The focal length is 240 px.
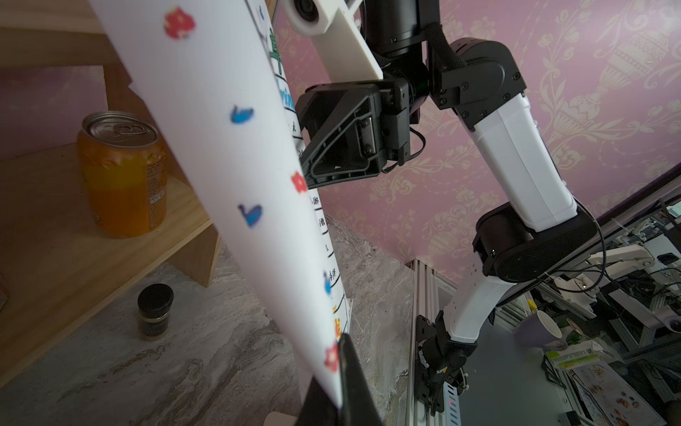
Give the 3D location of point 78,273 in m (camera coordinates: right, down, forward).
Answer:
(-0.249, 0.058, 0.229)

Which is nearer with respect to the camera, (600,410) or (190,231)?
(190,231)

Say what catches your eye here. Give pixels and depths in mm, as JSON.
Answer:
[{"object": "orange can", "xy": [122, 173], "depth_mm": 214}]

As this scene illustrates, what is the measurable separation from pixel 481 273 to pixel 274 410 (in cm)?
40.6

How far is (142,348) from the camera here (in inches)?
14.89

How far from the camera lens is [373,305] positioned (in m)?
0.640

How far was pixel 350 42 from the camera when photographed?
17.4 cm

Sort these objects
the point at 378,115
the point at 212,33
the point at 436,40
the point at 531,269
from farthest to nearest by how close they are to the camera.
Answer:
1. the point at 531,269
2. the point at 436,40
3. the point at 378,115
4. the point at 212,33

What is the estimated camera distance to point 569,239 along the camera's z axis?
0.304 meters

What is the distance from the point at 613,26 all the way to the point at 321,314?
2.512 feet

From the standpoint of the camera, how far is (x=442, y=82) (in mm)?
226

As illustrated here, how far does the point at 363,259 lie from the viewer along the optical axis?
29.16 inches

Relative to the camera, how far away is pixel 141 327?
36.6 cm

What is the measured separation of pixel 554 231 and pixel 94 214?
535 mm

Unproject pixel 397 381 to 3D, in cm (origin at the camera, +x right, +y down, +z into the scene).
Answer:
(13.2, 35.6, 52.6)

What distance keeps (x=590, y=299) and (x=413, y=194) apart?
111.6cm

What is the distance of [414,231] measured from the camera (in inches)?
32.08

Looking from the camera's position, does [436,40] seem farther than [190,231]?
No
